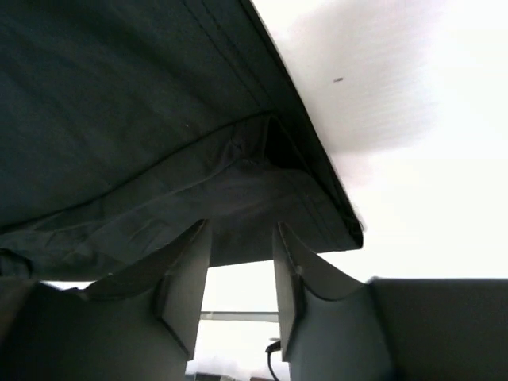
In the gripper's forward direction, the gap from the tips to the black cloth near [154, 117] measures 6.4 centimeters.
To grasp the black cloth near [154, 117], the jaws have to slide left.
